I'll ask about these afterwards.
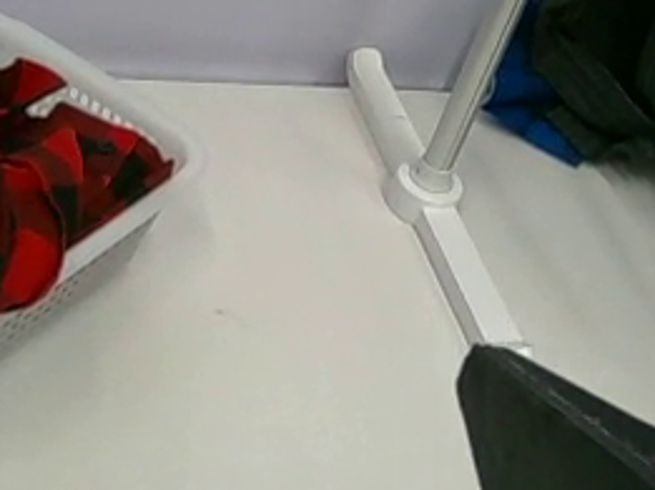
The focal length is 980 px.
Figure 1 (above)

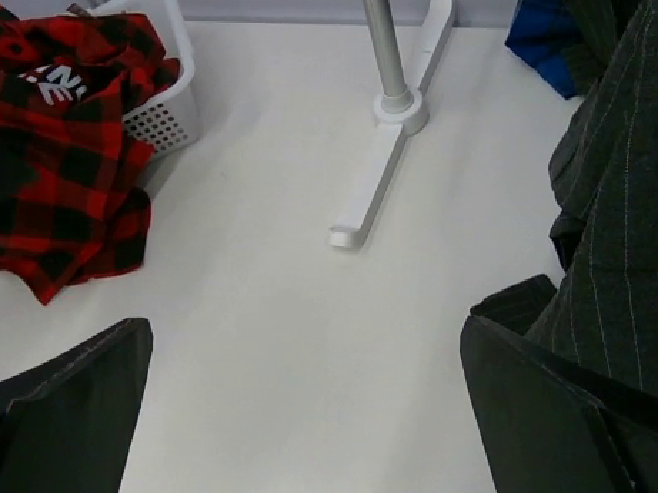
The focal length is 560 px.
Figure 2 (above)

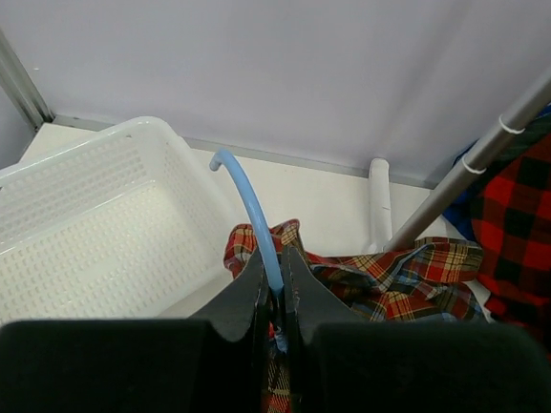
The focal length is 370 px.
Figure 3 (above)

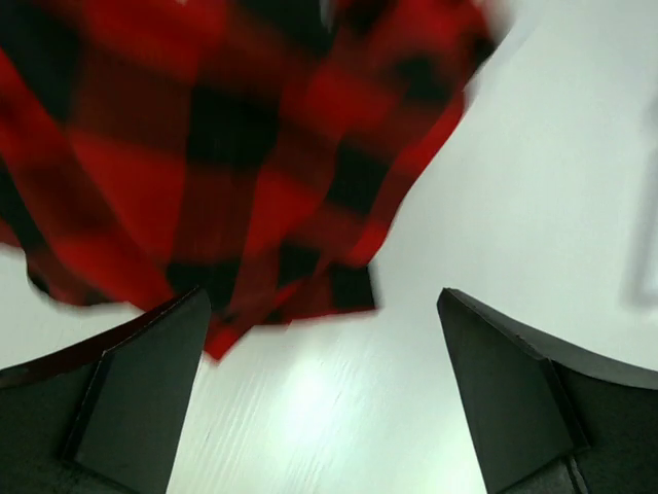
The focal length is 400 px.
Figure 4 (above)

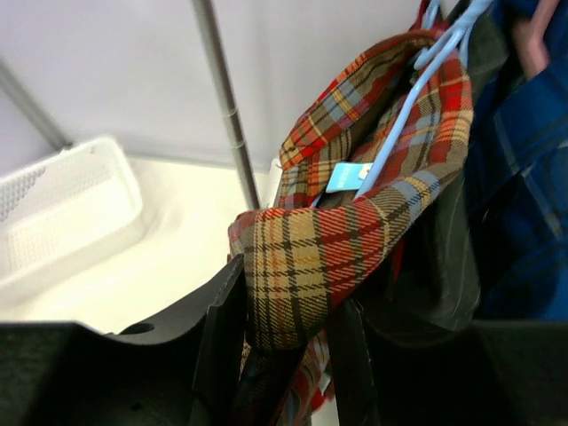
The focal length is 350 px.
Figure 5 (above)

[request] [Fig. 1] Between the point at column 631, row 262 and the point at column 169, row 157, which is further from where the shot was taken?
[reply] the point at column 631, row 262
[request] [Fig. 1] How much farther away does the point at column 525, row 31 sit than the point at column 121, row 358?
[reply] about 29.5 cm
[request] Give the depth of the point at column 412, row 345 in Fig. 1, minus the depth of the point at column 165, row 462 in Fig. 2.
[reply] 21.5 cm
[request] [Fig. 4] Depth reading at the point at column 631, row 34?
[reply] about 41.5 cm
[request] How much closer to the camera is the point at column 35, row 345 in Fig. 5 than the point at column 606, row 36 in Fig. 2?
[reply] 51.1 cm
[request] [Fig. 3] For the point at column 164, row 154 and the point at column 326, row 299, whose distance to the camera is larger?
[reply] the point at column 164, row 154
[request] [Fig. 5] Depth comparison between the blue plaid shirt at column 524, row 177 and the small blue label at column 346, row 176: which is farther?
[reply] the blue plaid shirt
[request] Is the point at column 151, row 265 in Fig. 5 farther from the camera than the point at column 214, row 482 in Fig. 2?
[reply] yes
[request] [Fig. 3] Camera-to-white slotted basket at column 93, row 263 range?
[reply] about 52.0 cm
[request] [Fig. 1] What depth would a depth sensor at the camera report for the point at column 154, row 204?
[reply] about 59.0 cm
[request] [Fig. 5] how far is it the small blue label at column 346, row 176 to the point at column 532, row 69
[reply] about 19.0 cm
